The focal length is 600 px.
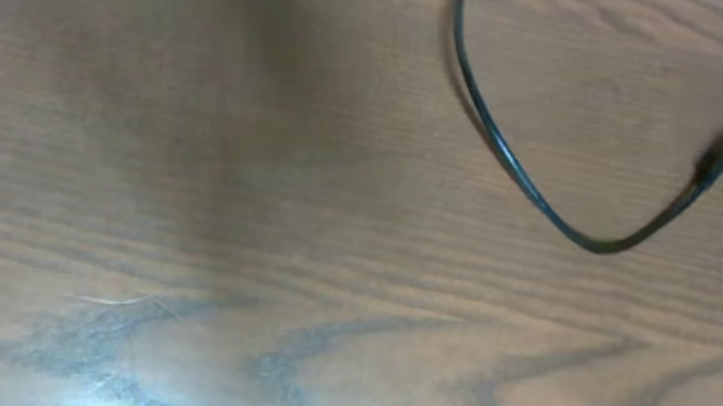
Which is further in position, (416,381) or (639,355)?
(639,355)

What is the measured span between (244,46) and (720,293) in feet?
1.01

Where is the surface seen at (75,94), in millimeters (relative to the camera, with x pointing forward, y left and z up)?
(281, 138, 52)

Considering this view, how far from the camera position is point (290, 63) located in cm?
31.2

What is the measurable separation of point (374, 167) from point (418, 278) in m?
0.06

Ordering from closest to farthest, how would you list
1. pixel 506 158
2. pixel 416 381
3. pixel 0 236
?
1. pixel 0 236
2. pixel 416 381
3. pixel 506 158

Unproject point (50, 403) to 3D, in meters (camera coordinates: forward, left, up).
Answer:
(0.257, 0.143, -0.092)

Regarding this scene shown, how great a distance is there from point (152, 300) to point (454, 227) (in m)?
0.16

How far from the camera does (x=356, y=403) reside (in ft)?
0.97

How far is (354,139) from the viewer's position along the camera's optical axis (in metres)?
0.32

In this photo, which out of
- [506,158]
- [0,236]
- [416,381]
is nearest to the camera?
[0,236]

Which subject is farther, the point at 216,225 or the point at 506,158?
the point at 506,158

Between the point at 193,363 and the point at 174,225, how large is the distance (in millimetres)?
67

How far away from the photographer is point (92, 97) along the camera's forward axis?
0.28m

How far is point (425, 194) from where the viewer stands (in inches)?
12.64

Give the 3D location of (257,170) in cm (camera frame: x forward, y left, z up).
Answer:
(29.9, 5.3, 1.6)

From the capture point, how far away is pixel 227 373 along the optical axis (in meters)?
0.28

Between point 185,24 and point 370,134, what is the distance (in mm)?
109

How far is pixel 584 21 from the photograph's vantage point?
36.4 cm

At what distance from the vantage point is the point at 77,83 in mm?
282

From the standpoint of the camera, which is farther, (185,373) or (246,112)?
(246,112)

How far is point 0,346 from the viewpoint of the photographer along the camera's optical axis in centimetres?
25.5

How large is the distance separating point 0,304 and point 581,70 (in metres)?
0.33
